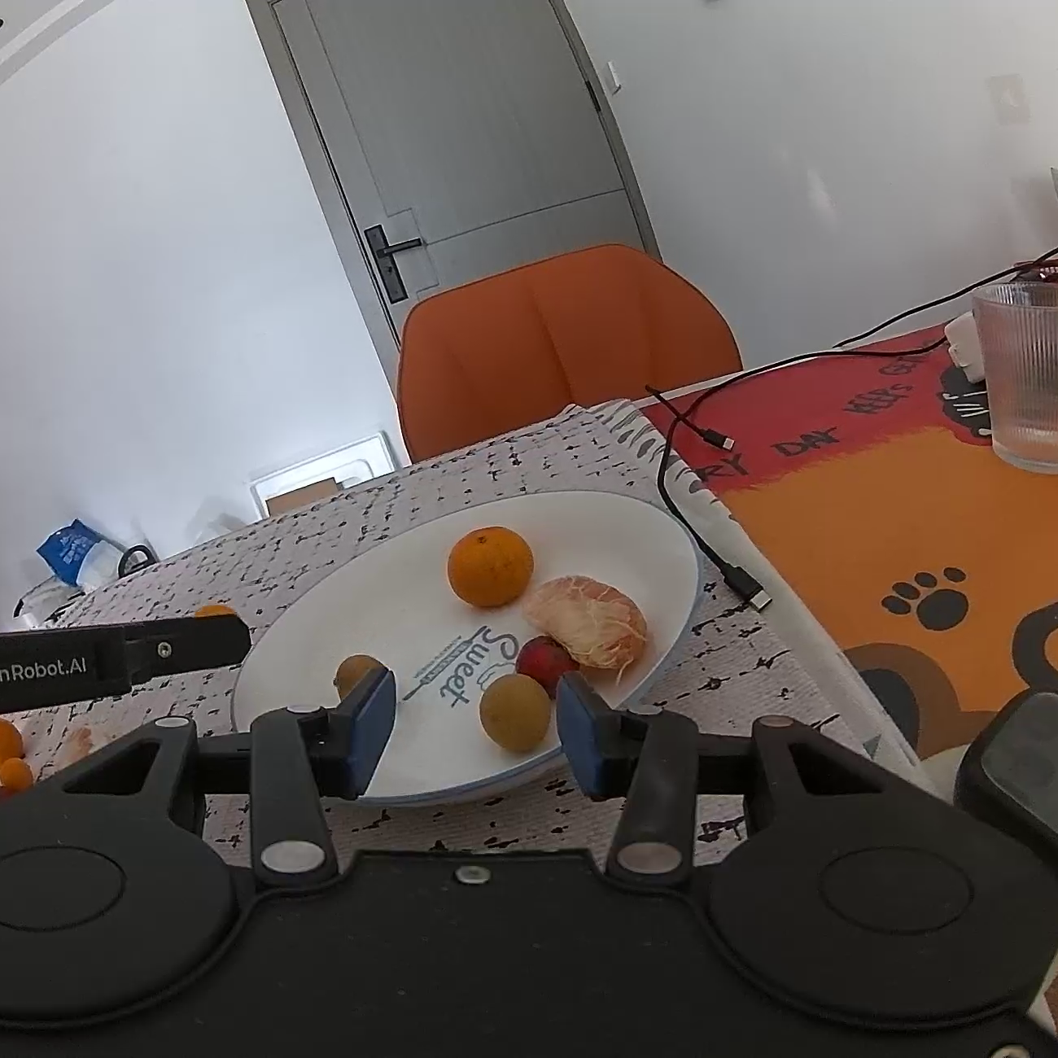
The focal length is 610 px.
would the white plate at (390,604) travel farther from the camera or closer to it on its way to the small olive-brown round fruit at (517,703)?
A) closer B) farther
A
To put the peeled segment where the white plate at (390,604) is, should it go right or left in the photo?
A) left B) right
A
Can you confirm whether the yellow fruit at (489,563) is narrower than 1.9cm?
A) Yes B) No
B
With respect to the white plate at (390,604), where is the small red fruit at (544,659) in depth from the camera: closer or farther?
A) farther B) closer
B
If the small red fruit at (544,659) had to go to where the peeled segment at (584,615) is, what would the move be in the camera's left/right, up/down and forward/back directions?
Right by 1.7cm, up by 1.5cm and forward by 1.0cm.
